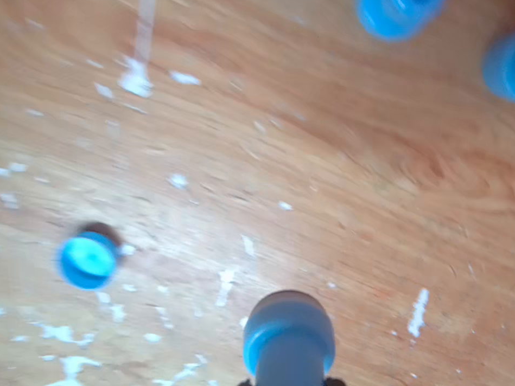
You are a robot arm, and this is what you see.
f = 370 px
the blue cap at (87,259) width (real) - 0.03 meters
